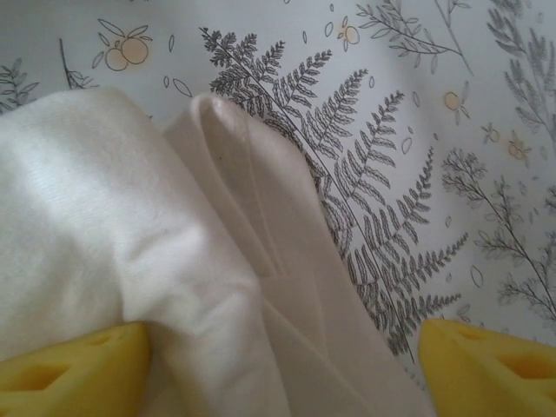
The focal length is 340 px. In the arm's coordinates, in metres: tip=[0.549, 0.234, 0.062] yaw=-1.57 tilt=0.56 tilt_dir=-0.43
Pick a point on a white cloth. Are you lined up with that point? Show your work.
White cloth: at (189, 232)
Spot straight below the gripper: (264, 314)
Gap right in the image ≈ -0.026 m
Gap up in the image ≈ 0.029 m
Image right, in the arm's axes = (cos(yaw), sin(yaw)) = (cos(-1.57), sin(-1.57)) = (0.001, -1.000)
Image up, in the arm's axes = (-sin(yaw), cos(yaw)) = (1.000, 0.001)
Move = gap right × image right + gap up × image up = -0.026 × (0.001, -1.000) + 0.029 × (1.000, 0.001) = (0.029, 0.026) m
New position = tip + move = (0.549, 0.234) + (0.029, 0.026) = (0.578, 0.260) m
Length of the move = √(0.029² + 0.026²) = 0.039 m
Lined up (within 0.02 m)? 0.039 ≥ 0.02, so no
